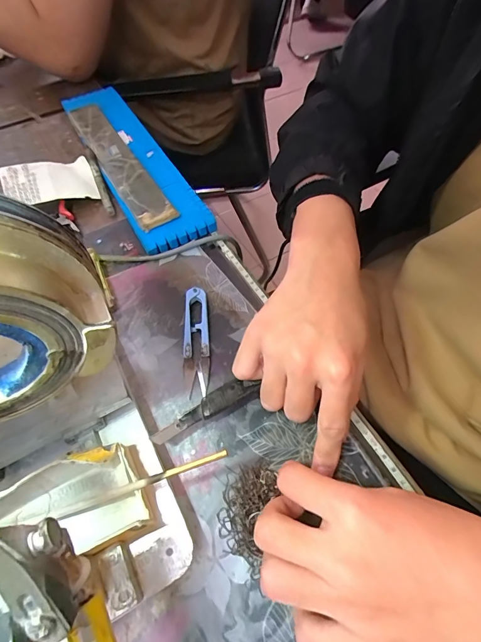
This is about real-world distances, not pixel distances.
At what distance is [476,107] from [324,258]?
14.5cm

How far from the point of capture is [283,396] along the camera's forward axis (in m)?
0.254

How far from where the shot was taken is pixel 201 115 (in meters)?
0.717

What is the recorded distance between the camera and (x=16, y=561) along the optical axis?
0.381 feet

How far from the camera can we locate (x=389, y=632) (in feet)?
0.540

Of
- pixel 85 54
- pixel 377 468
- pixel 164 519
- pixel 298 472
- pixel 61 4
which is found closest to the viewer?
pixel 298 472

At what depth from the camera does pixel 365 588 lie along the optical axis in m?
0.168

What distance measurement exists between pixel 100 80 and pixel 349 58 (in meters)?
0.439

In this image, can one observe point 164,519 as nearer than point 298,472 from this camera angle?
No

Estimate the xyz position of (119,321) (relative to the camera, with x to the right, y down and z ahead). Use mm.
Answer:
(-112, 0, 332)

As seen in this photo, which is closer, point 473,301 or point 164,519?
point 164,519

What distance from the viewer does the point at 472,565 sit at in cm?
16.2

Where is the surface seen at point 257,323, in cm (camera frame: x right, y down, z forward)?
(1.3, 0.2, 26.0)

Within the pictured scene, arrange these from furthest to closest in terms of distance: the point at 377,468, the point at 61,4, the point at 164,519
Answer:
the point at 61,4
the point at 377,468
the point at 164,519

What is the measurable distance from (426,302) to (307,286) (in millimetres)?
169

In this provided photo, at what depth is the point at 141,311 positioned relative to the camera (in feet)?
1.109

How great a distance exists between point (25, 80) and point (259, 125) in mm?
538

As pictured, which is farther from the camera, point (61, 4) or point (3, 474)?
point (61, 4)

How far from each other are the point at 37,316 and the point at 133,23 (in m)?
0.559

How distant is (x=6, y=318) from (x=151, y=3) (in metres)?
0.585

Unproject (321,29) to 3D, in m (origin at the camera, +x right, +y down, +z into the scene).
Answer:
(0.449, -1.609, 1.974)

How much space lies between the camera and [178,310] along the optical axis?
1.108 feet

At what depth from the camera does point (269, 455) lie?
0.266 metres
